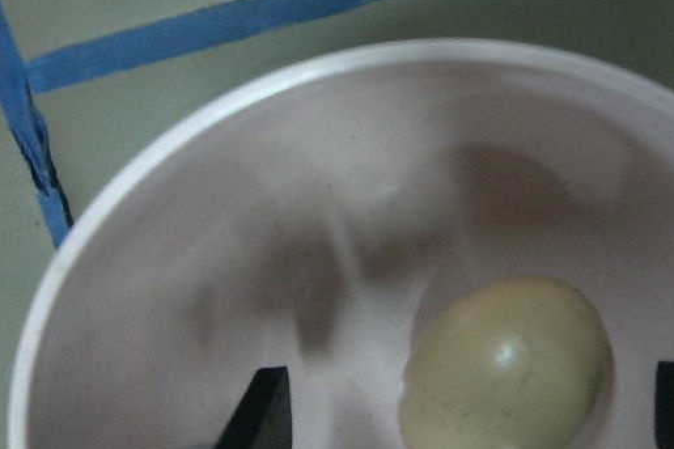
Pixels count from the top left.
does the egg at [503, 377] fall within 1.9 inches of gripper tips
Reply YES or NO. YES
